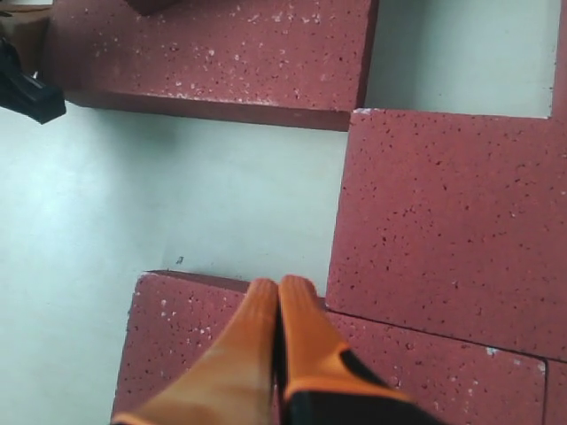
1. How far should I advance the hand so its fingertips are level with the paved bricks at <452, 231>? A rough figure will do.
4 inches.
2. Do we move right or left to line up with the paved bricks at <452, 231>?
Right.
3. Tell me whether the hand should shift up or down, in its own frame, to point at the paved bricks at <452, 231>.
Down.
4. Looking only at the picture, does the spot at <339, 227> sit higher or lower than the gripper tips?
Higher.
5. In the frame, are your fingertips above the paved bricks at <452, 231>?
No.
